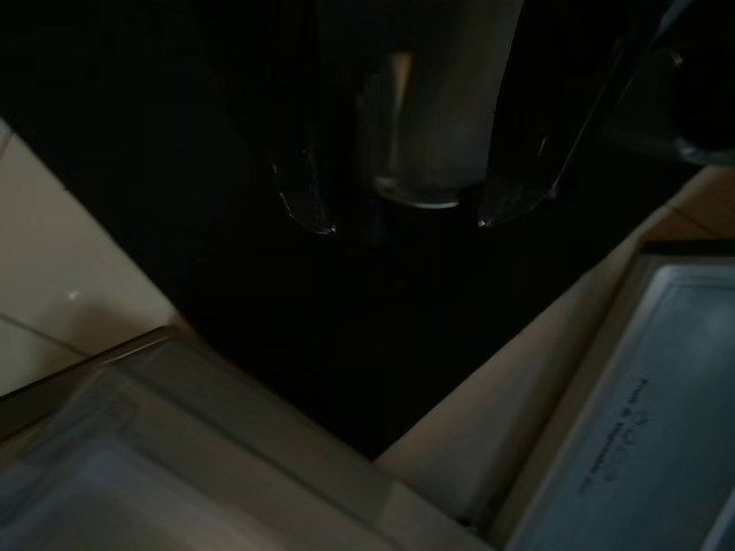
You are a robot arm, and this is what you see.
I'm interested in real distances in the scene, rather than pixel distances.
How far off is the spot at pixel (40,295) from the spot at pixel (5,196)? Roughly is fine. Don't use digits.
fourteen centimetres

Need to know the nearer one: the spot at pixel (570,504) or the spot at pixel (484,419).
the spot at pixel (570,504)

Now find how far the spot at pixel (111,231) is from the spot at pixel (654,245). Roughly is fine. Don't use digits.
seventy-four centimetres

